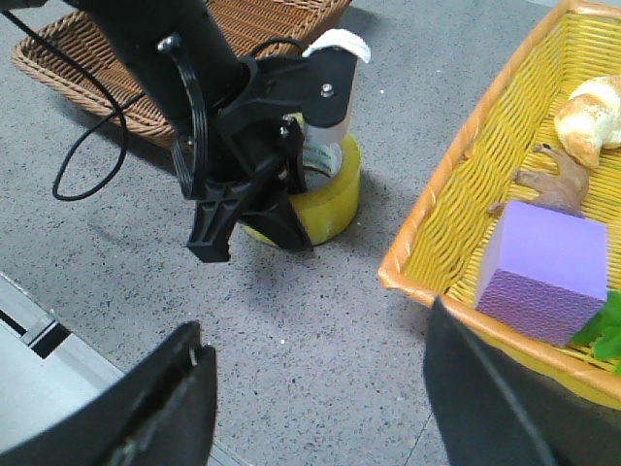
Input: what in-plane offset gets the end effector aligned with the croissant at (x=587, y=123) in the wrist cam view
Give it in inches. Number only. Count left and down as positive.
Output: (-9.0, -0.3)
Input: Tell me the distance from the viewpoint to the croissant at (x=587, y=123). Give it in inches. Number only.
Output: 15.8
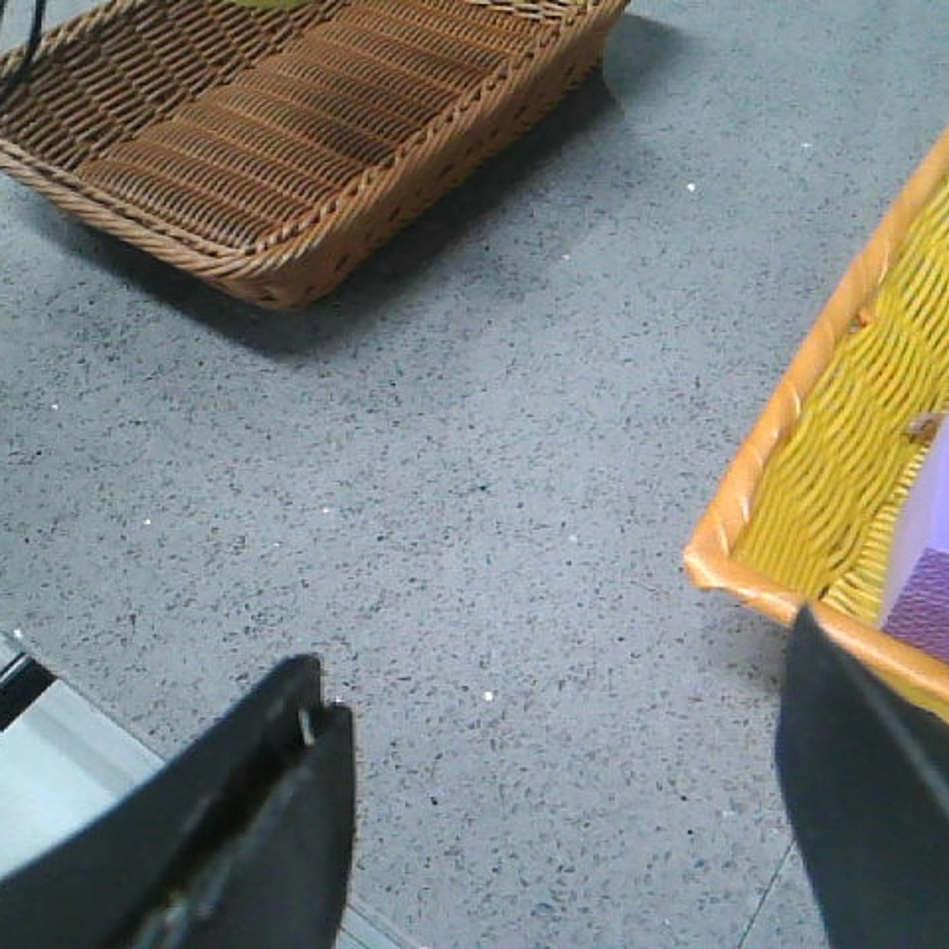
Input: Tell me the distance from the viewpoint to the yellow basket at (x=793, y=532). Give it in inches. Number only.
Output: 12.7
